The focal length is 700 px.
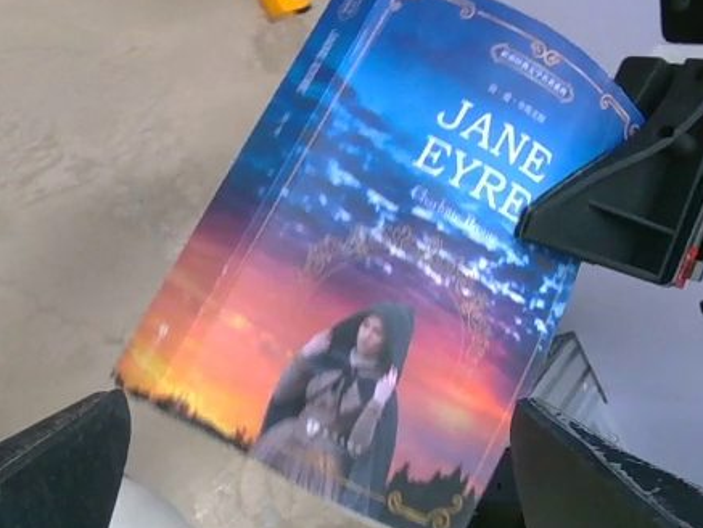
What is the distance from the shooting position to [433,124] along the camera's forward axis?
27.8cm

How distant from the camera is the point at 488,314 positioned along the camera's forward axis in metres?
0.29

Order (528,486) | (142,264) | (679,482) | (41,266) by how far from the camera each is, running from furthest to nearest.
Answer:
(142,264), (41,266), (528,486), (679,482)

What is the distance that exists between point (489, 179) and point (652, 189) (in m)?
0.08

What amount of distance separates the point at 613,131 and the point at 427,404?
0.470ft

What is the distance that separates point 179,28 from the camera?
562 millimetres

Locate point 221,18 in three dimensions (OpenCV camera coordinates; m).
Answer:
(-0.110, -0.207, 0.595)

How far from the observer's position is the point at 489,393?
0.29 m

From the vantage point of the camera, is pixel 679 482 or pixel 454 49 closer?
pixel 679 482

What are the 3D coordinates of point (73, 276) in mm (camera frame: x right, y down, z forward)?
(-180, 8, 449)

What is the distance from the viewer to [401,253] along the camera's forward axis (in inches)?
10.90

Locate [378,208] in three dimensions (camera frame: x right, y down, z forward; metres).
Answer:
(0.011, -0.022, 0.275)

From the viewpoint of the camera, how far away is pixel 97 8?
516mm

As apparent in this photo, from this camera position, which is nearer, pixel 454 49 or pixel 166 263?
pixel 454 49

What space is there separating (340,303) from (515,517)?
39.3 cm

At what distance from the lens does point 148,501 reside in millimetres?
345

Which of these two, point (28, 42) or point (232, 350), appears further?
point (28, 42)

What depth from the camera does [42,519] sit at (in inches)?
4.12

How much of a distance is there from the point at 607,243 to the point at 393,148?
0.11 m

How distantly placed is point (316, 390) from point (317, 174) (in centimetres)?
8.4

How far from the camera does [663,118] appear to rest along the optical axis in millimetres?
306

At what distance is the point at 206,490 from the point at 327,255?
0.27 m

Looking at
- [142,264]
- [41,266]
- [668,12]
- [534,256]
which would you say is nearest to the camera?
[534,256]
